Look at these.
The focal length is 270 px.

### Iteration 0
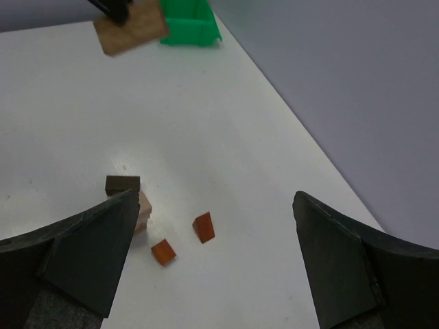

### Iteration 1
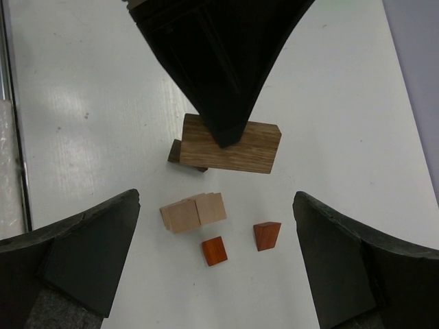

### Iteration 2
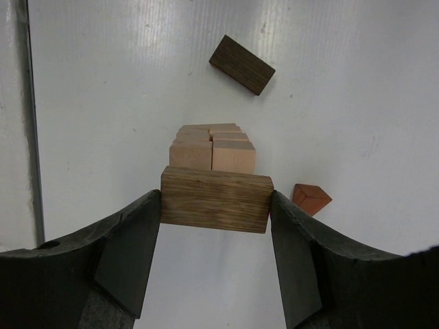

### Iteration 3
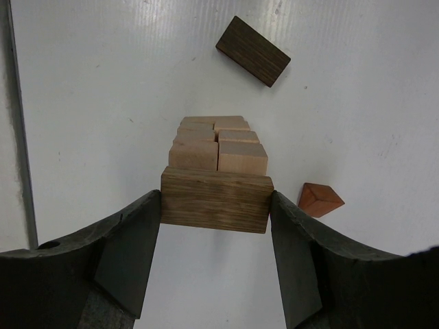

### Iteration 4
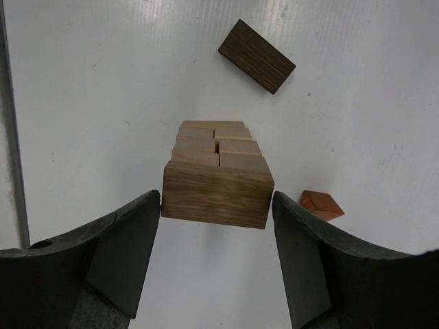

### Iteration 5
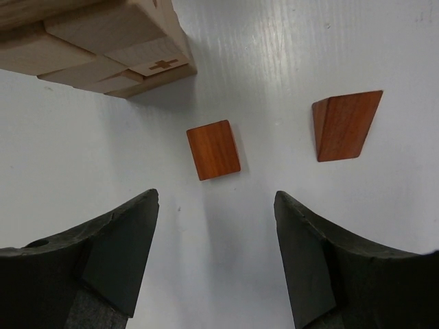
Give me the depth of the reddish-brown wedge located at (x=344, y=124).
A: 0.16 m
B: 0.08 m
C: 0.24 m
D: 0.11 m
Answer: A
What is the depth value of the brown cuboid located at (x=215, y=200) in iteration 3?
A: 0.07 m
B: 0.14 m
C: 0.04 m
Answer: B
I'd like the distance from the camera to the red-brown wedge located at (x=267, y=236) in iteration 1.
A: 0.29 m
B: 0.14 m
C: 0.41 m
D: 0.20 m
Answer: C
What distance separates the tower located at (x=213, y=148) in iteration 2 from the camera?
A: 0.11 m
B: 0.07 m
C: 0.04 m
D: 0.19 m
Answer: D
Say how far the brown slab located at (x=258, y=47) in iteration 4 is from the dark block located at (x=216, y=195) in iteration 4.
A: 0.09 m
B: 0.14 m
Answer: B
